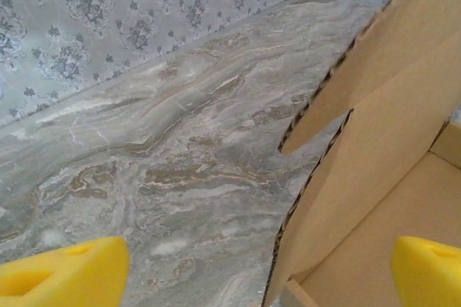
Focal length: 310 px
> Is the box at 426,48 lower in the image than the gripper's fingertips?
no
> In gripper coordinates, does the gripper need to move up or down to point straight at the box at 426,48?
up
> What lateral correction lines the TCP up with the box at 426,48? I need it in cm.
7.0 to the right
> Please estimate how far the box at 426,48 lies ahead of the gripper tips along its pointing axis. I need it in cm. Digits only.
6.4
